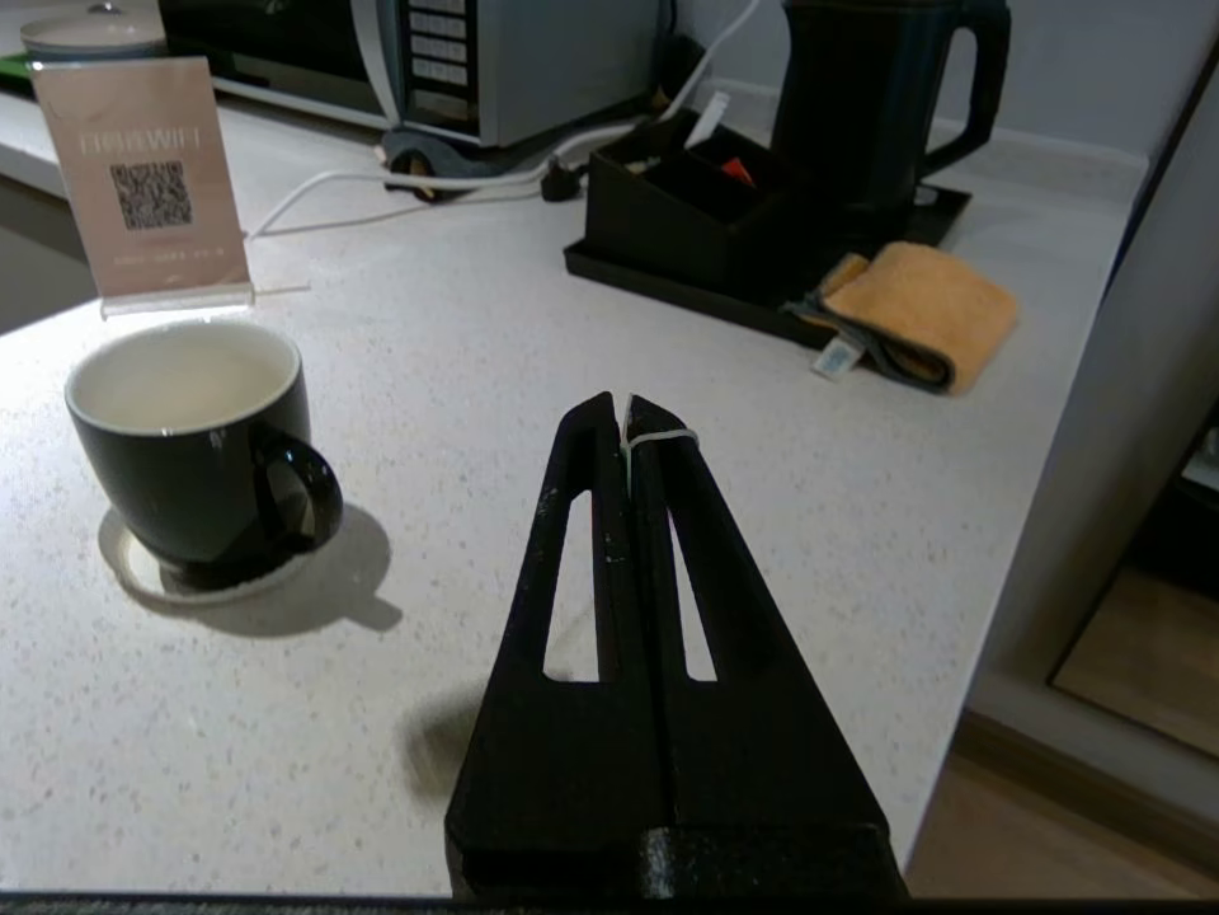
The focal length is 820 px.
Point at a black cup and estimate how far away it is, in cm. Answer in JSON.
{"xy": [187, 446], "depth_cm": 30.9}
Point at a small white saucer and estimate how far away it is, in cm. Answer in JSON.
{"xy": [128, 577], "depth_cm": 37.2}
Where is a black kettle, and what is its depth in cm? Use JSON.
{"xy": [867, 102], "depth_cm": 64.5}
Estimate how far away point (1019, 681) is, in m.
1.149
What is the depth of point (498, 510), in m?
0.422
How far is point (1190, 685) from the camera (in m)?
1.377
